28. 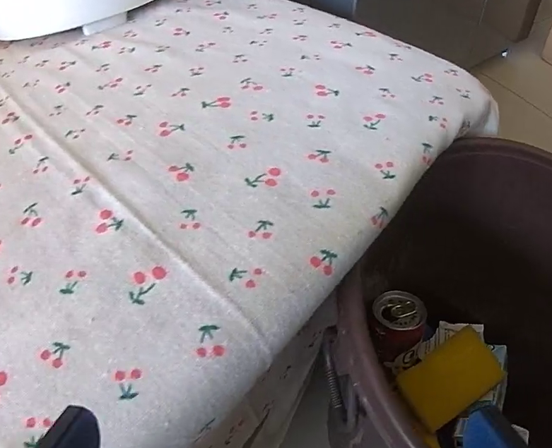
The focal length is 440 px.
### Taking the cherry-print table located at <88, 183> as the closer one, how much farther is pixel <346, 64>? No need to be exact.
8 centimeters

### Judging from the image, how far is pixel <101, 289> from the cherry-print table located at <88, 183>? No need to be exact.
7 centimeters

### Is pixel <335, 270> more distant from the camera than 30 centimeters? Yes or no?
no

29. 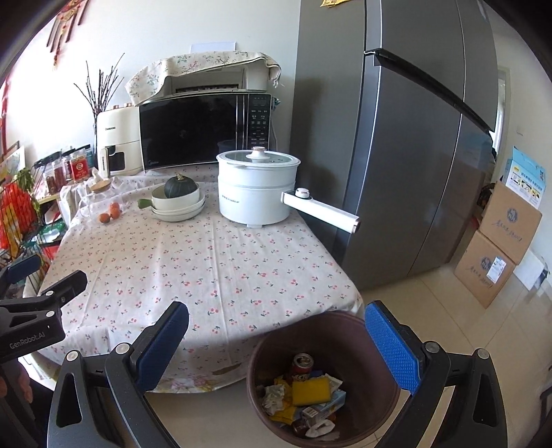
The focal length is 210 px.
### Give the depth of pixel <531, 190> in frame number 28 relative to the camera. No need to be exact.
29 centimeters

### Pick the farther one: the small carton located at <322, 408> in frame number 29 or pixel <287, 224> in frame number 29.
pixel <287, 224> in frame number 29

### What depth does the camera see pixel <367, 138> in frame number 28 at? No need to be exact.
23 centimeters

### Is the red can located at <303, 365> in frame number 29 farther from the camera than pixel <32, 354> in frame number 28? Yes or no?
yes

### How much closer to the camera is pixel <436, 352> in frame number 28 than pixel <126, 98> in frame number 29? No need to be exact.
21 centimeters

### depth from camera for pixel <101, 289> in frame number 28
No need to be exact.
16 centimeters

